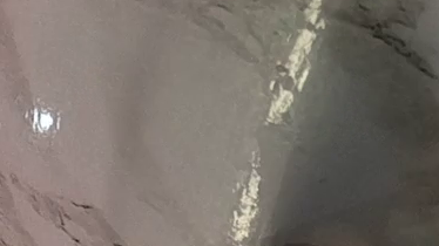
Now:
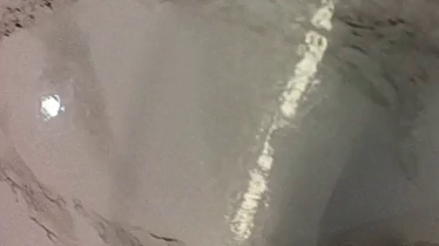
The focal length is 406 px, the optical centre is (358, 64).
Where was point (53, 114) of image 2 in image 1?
out of view
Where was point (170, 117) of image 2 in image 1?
[76, 87]
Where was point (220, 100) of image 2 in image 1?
[112, 66]
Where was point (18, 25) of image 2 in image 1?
out of view
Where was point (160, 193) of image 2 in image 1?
[74, 161]
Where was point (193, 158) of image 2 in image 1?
[96, 124]
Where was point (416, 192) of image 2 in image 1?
[294, 151]
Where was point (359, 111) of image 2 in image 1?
[229, 69]
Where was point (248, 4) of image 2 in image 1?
out of view
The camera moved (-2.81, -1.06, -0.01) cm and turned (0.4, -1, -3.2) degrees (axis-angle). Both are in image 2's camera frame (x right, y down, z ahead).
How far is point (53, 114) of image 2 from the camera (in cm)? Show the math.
Same point in image 1: out of view, so can't triangulate
Estimated depth ≈ 9.3 cm
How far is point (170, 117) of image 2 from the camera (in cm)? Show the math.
Same point in image 1: (76, 87)
Lens distortion: too large to triangulate
Estimated depth ≈ 9.2 cm
